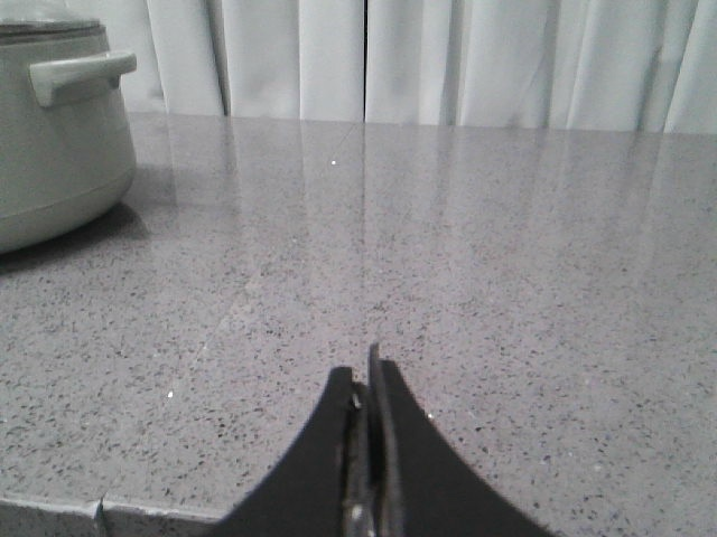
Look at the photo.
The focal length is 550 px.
### Guess how far the point at (695, 223) is from the lens. Use centimetres. Leave out the unit.
43.9

### I'd like to know which is nearer the camera: the point at (100, 232) or the point at (21, 135).
point at (21, 135)

### please estimate depth for the point at (685, 52)
Use centimetres. Leave out the unit.
67.4

### Would the point at (565, 463) be more than 9cm from the camera in this shot?
Yes

### What's the range from the camera to the point at (286, 18) in centimetres? Leave out the unit.
73.0

### How far is the point at (547, 100) to the point at (286, 18) in centimetres? Leave out the unit.
35.8

